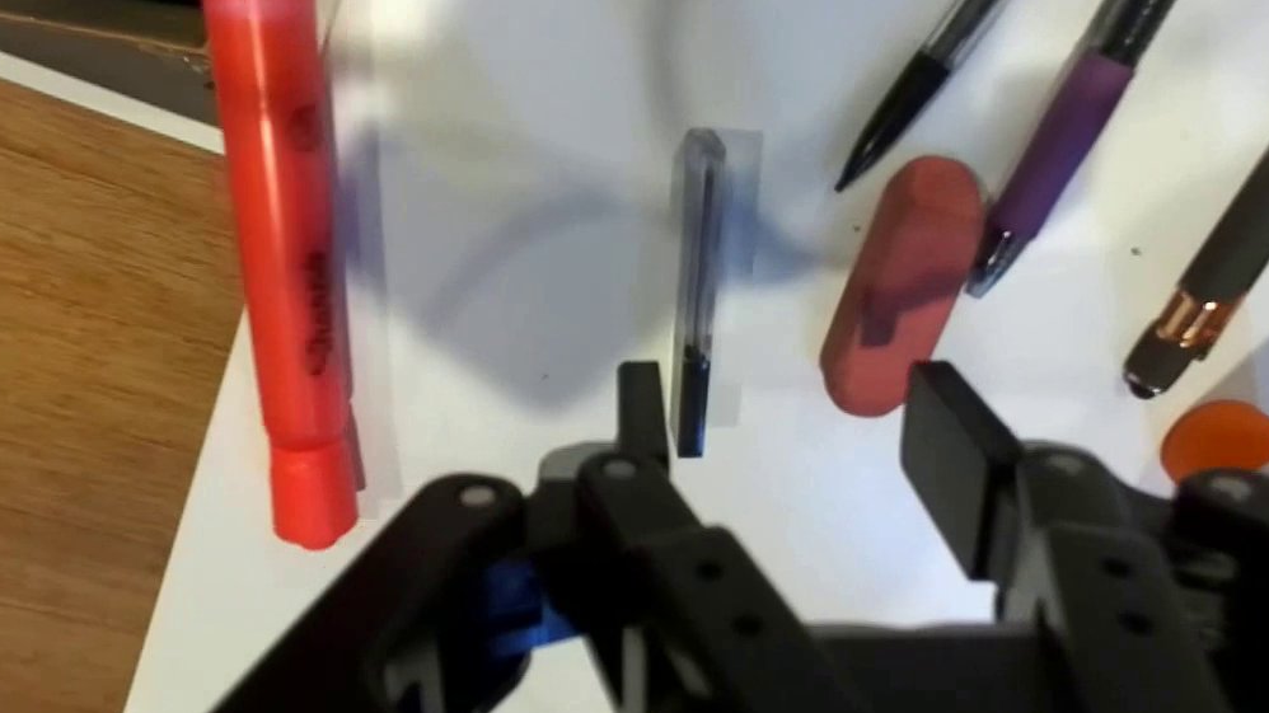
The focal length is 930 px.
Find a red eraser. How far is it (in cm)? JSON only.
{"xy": [912, 267], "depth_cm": 19.6}
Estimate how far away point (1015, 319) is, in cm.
22.2
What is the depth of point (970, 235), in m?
0.194
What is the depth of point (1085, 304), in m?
0.222
